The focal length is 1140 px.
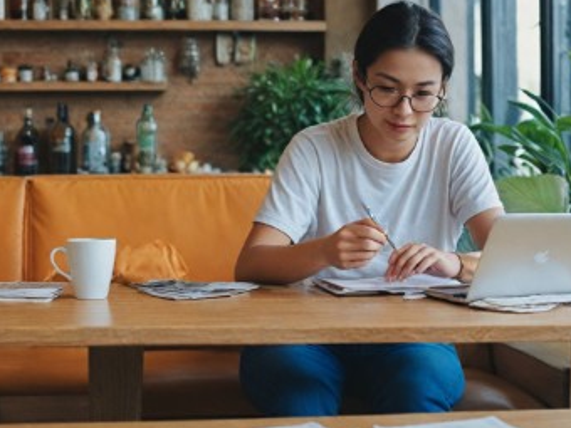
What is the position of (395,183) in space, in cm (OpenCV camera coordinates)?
(23, -6, 237)

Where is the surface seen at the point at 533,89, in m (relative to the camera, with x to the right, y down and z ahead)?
(1.02, -0.51, 4.70)

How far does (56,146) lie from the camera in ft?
21.4

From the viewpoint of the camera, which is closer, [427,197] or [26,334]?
[26,334]

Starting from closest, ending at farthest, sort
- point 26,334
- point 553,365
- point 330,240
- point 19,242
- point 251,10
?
point 26,334
point 330,240
point 553,365
point 19,242
point 251,10

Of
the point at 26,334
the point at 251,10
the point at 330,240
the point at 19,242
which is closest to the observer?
the point at 26,334

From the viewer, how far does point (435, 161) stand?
7.82 feet

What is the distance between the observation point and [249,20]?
6.64 metres

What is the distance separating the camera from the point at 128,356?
2.19 meters

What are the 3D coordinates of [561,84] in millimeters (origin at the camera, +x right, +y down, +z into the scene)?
(1054, -493, 4340)

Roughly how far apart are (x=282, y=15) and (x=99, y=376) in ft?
15.9

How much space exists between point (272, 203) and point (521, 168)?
2.38 metres

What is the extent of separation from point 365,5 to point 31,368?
4411mm

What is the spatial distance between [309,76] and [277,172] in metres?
4.15

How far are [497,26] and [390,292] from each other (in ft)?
11.3

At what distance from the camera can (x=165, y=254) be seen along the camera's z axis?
7.99ft

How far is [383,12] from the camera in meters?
2.33

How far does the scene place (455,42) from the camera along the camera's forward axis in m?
5.82

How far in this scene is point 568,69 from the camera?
4.30 meters

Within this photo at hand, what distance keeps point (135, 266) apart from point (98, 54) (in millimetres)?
4638

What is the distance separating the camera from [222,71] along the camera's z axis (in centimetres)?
688

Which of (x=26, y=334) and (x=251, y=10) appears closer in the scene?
(x=26, y=334)
